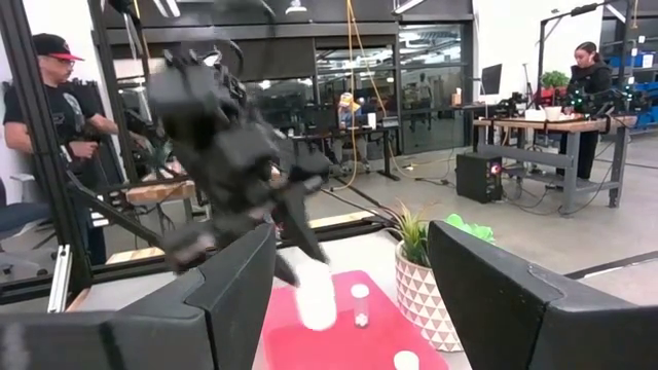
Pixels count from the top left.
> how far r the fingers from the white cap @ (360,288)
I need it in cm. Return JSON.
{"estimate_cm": 44}
